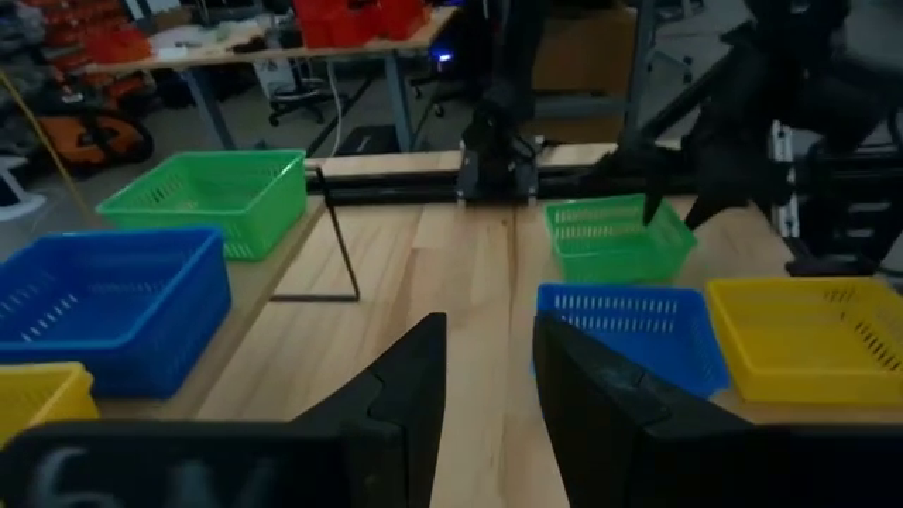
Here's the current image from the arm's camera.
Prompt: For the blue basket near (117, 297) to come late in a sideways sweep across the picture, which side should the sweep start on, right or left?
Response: right

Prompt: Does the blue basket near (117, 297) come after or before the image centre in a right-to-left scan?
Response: after

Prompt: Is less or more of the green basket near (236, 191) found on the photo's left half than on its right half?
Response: more

